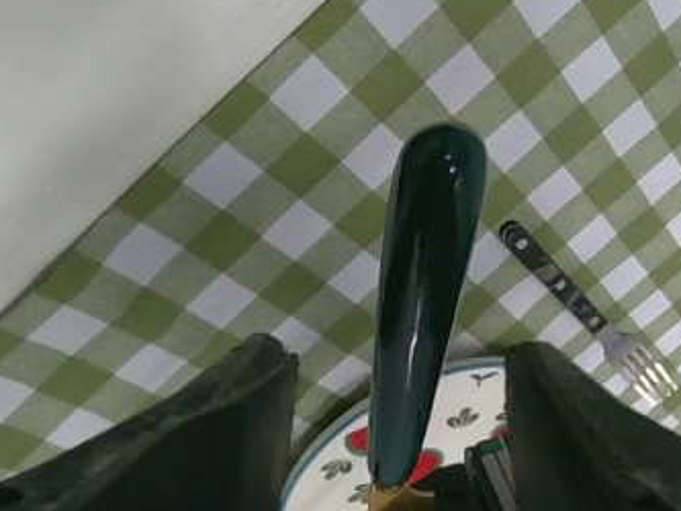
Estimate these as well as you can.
If the fork at (628, 352) were picked up and set down at the plate at (324, 501), it would have traveled across the image to the left.
Vertical direction in the photo, the plate at (324, 501) to the fork at (628, 352): up.
